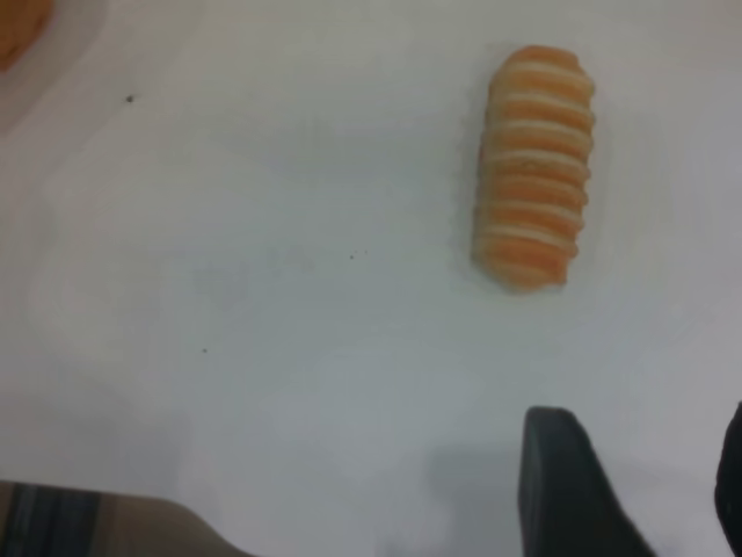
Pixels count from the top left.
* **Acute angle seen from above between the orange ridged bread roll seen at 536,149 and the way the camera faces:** 11°
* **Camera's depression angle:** 77°
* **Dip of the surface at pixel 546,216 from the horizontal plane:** 14°
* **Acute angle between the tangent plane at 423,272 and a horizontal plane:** 0°
